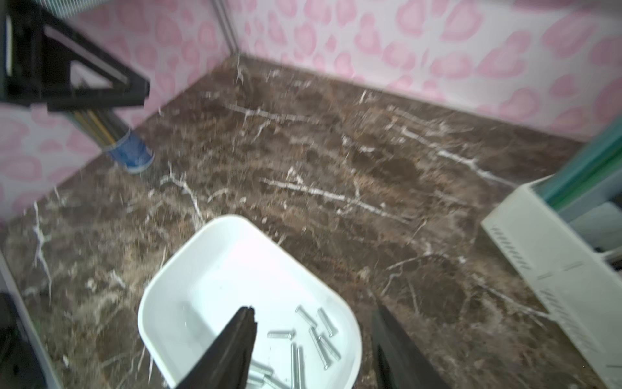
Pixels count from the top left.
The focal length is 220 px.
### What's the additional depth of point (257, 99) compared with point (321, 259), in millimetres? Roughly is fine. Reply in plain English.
Taking point (321, 259) as the reference, point (257, 99) is farther away by 237 millimetres.

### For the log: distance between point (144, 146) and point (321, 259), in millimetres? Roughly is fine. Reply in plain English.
Point (144, 146) and point (321, 259) sit about 442 millimetres from each other.

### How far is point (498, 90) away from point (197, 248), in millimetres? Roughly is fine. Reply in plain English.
Going straight from point (498, 90) to point (197, 248) covers 593 millimetres.

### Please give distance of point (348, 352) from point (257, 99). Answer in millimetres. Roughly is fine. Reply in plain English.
Taking depth into account, point (348, 352) and point (257, 99) are 533 millimetres apart.

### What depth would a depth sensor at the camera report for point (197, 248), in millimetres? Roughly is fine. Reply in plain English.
From the lens, point (197, 248) is about 309 millimetres away.

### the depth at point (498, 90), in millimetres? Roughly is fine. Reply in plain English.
In this image, the depth of point (498, 90) is roughly 418 millimetres.

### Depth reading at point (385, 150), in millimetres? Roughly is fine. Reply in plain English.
The camera sees point (385, 150) at a depth of 414 millimetres.

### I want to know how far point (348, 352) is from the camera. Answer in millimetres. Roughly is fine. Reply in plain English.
From where the picture was taken, point (348, 352) is about 254 millimetres away.

